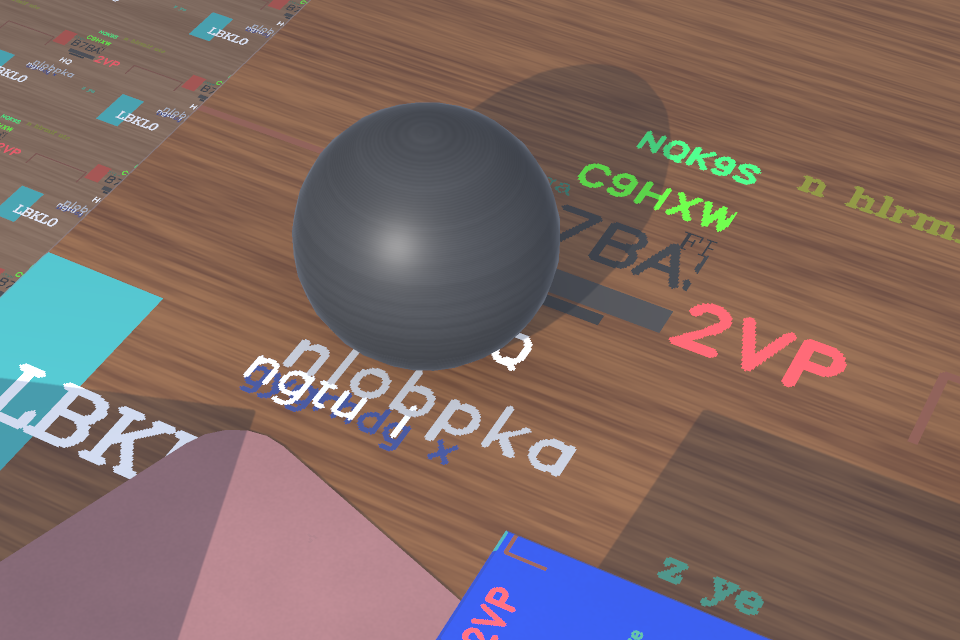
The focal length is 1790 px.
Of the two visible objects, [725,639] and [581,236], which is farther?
[581,236]

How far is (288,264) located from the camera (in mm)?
416

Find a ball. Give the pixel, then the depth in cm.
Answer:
[426,236], 35.2 cm

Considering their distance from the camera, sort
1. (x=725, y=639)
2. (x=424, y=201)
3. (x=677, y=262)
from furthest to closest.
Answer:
(x=677, y=262)
(x=424, y=201)
(x=725, y=639)

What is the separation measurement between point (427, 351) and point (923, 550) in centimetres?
10.7

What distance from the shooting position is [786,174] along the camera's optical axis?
1.447 ft

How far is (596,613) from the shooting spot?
279 millimetres

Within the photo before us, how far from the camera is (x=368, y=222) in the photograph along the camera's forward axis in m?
0.354

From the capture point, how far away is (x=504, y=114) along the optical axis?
456mm

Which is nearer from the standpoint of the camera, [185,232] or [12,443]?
[12,443]

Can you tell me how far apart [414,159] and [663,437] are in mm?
80

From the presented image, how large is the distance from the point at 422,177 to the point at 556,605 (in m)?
0.106

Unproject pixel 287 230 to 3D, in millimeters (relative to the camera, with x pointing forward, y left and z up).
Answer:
(424, 45, 21)

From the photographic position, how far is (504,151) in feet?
1.196

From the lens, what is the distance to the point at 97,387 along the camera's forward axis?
0.387m

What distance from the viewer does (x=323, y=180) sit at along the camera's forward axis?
0.364 meters

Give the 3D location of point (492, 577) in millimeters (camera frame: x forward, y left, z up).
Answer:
(284, -2, -41)

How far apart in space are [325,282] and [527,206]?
44 mm
